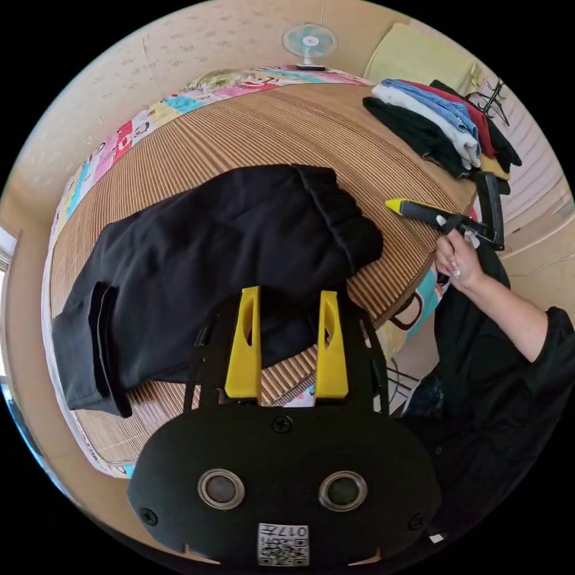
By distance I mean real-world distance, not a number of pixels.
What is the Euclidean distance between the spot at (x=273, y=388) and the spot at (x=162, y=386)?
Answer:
about 143 mm
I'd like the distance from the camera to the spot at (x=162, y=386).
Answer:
about 156 mm
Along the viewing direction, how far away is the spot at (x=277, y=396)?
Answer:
about 152 mm
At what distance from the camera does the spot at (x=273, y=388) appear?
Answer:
about 154 mm
